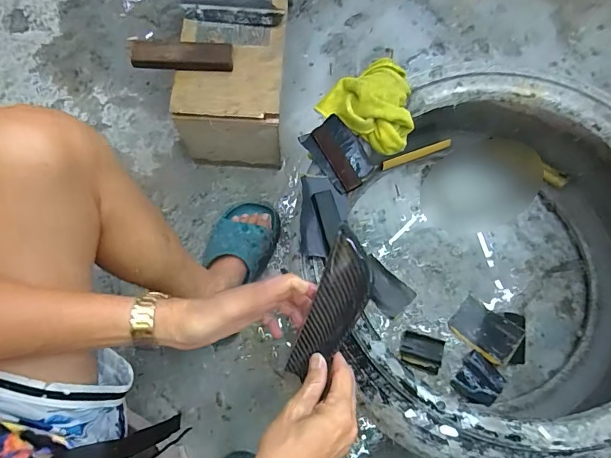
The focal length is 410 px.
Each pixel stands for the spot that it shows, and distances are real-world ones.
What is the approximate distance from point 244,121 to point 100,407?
1.483 ft

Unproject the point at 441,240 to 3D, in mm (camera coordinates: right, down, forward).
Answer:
(261, 21, 792)

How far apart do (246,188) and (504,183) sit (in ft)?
1.676

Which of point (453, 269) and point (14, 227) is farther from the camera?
point (453, 269)

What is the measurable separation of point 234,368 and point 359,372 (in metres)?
0.298

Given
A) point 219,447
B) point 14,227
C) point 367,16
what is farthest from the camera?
point 367,16

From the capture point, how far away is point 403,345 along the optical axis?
0.729m

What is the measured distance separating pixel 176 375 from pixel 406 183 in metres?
0.558

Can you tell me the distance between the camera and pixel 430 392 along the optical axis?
0.503 meters

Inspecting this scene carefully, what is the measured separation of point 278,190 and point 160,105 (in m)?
0.316

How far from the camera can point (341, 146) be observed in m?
0.590

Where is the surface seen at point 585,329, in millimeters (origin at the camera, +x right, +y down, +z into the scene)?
(482, 173, 713)

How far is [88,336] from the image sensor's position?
365 mm

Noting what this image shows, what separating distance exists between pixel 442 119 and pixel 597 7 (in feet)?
1.607

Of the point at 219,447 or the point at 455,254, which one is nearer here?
the point at 219,447

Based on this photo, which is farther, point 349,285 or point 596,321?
point 596,321

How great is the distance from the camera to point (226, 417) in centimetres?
70.4

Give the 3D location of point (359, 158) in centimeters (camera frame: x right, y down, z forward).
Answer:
(7.7, -9.9, 58.2)

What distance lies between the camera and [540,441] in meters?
0.478

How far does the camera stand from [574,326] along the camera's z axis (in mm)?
731

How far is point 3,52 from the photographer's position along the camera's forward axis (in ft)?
2.966

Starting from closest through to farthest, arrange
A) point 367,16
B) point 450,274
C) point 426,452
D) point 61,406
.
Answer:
point 61,406 < point 426,452 < point 450,274 < point 367,16

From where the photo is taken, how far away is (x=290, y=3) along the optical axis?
0.928 m
